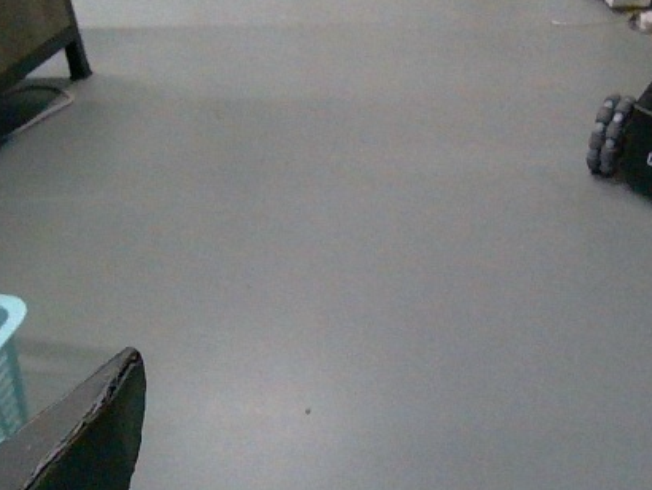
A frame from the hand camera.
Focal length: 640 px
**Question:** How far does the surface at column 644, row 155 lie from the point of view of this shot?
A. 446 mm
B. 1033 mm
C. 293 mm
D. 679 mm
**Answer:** B.

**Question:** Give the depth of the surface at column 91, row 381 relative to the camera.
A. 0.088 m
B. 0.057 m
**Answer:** A.

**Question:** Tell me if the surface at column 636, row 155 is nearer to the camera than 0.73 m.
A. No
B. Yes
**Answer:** A.

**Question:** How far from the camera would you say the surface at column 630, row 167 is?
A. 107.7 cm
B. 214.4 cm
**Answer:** A.

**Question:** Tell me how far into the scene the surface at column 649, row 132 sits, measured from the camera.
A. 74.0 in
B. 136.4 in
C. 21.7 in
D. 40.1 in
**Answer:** D.

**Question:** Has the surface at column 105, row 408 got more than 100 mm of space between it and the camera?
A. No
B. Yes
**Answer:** A.

